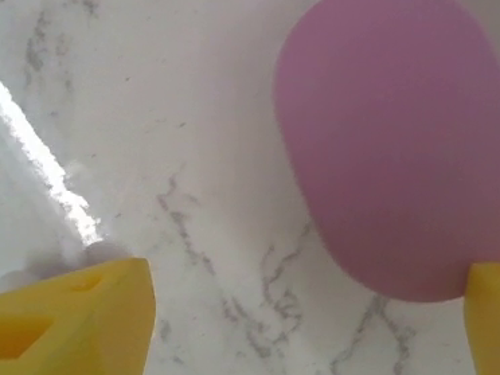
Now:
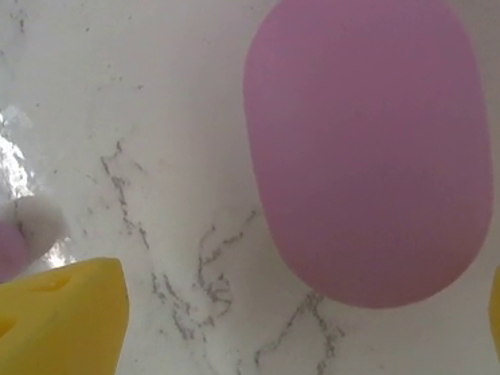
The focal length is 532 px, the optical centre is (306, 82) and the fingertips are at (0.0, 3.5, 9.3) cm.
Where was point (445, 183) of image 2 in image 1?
[484, 171]
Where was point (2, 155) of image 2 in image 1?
[69, 207]
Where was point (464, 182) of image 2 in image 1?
out of view
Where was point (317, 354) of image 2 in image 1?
[392, 356]
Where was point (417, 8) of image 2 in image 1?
[427, 10]
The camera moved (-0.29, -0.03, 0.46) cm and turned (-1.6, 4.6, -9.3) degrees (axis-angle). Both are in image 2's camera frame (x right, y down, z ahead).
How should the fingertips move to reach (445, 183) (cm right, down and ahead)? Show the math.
Same point in image 1: (484, 171)
Lens distortion: small
Without the rotation = (484, 171) rotated by (1.6, -4.6, 9.3) degrees = (422, 177)
Shift in x = 422 - 445 = -23 px
Pixels from centre = 422 - 306 = 116 px
Depth = (focal length × move right - pixels from centre × move ahead) / shift = (532 × (-0.29) - 116 × 0.46) / (-23) = (-154.28 - 53.36) / (-23) = -207.64 / (-23) = 9.0 cm
Right of the camera = (x - centre x) × depth / focal length = (445 - 306) × 9.0 / 532 = 2.4 cm
Down from the camera = (y - centre y) × depth / focal length = (183 - 82) × 9.0 / 532 = 1.7 cm
Offset = (right, down, depth) - fingertips = (2.4, 1.7, 9.0) - (0.0, 3.5, 9.3) = (2.4, -1.8, -0.3) cm
If I closed now, would that point be between the fingertips? maybe
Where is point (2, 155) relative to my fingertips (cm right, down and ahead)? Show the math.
Same point in image 1: (69, 207)
Lens distortion: small
Without the rotation = (69, 207) rotated by (1.6, -4.6, 9.3) degrees = (1, 152)
Shift in y = 152 - 155 = -3 px, too small to triangulate
Depth by eye ≈ 11.7 cm
Right of the camera = (x - centre x) × depth / focal length = (2 - 306) × 11.7 / 532 = -6.7 cm
Down from the camera = (y - centre y) × depth / focal length = (155 - 82) × 11.7 / 532 = 1.6 cm
Offset = (right, down, depth) - fingertips = (-6.7, 1.6, 11.7) - (0.0, 3.5, 9.3) = (-6.7, -1.9, 2.4) cm
If I closed now, would that point be between the fingertips? no
